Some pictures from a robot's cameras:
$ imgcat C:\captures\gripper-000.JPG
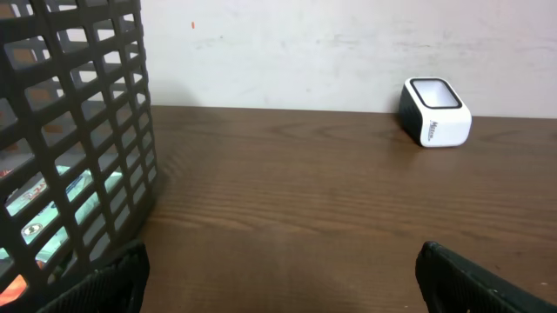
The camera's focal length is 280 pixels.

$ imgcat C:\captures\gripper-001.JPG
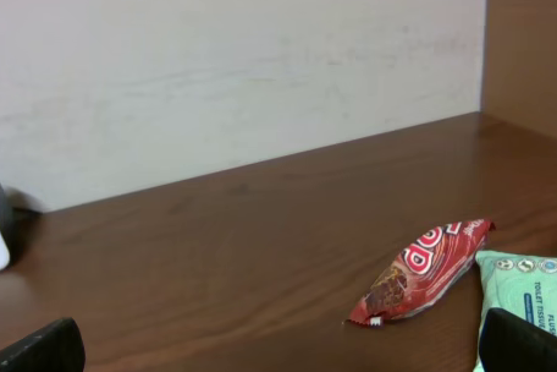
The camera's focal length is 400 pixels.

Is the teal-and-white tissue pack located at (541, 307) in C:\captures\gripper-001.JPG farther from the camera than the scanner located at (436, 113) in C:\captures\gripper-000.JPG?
No.
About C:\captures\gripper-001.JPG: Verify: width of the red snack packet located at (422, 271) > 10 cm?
No.
